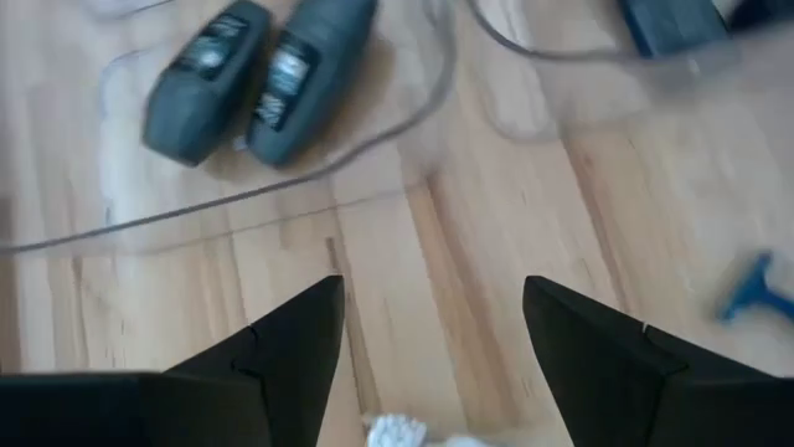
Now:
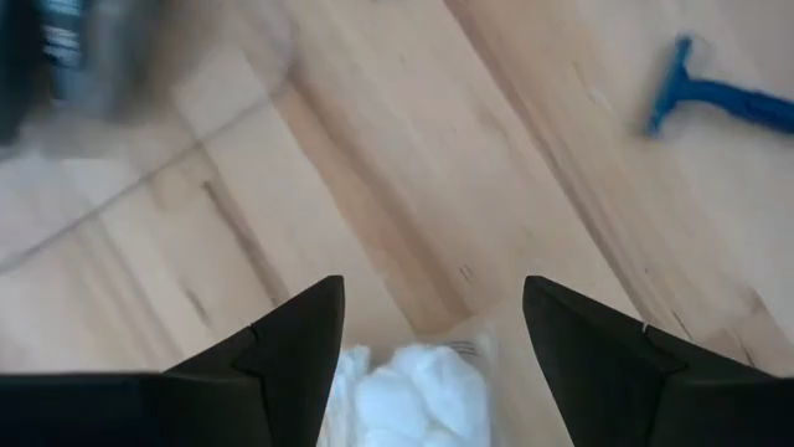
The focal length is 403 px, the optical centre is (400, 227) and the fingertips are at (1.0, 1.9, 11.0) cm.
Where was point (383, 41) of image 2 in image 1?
[511, 176]
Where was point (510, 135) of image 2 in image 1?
[597, 283]
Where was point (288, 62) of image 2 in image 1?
[429, 168]
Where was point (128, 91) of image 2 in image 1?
[297, 150]
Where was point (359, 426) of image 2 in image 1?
out of view
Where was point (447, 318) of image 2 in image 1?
[499, 420]
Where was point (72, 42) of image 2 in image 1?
[280, 110]
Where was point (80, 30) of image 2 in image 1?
[289, 103]
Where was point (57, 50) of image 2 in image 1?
[267, 113]
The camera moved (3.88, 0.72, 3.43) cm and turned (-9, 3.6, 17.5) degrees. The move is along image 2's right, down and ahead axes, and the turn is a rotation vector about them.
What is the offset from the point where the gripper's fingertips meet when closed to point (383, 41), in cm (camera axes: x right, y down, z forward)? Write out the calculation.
Same point in image 1: (511, 176)
Lens distortion: small
Corrected for the turn = (511, 176) rotated by (9, -3.6, -17.5) degrees = (458, 84)
Shift in x = 458 - 383 = 75 px
Pixels from centre = 458 - 400 = 58 px
Depth = (focal length × move right - pixels from centre × move ahead) / shift = (403 × 3.88 - 58 × 3.43) / 75 = (1563.64 - 198.94) / 75 = 1364.7 / 75 = 18.2 cm
Right of the camera = (x - centre x) × depth / focal length = (383 - 400) × 18.2 / 403 = -0.8 cm
Down from the camera = (y - centre y) × depth / focal length = (41 - 227) × 18.2 / 403 = -8.4 cm
From the fingertips = (right, down, depth) - fingertips = (-0.8, -8.4, 18.2) - (1.0, 1.9, 11.0) = (-1.8, -10.3, 7.2) cm
Would closing now pinch that exact spot? no
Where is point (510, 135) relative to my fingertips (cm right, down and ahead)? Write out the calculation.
Same point in image 1: (597, 283)
Lens distortion: small
Corrected for the turn = (597, 283) rotated by (9, -3.6, -17.5) degrees = (565, 163)
Shift in x = 565 - 510 = 55 px
Pixels from centre = 565 - 400 = 165 px
Depth = (focal length × move right - pixels from centre × move ahead) / shift = (403 × 3.88 - 165 × 3.43) / 55 = (1563.64 - 565.95) / 55 = 997.69 / 55 = 18.1 cm
Right of the camera = (x - centre x) × depth / focal length = (510 - 400) × 18.1 / 403 = 4.9 cm
Down from the camera = (y - centre y) × depth / focal length = (135 - 227) × 18.1 / 403 = -4.1 cm
From the fingertips = (right, down, depth) - fingertips = (4.9, -4.1, 18.1) - (1.0, 1.9, 11.0) = (3.9, -6.0, 7.1) cm
Would closing now pinch that exact spot? no
